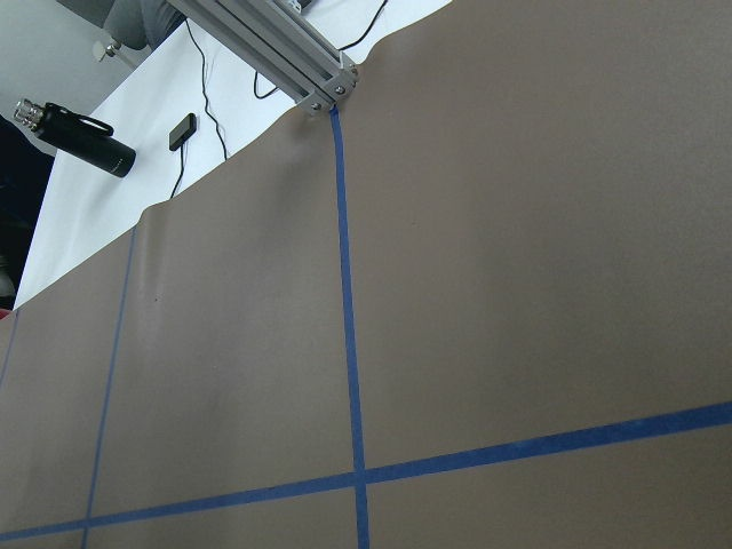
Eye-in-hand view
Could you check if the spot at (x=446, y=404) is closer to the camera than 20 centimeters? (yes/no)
no

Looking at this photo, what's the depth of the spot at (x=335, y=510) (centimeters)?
about 38.6 centimeters

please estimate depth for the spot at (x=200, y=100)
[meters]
about 1.036 meters

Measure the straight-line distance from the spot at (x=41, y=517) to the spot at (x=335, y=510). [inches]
about 19.6 inches

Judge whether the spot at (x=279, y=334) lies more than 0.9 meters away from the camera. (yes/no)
no

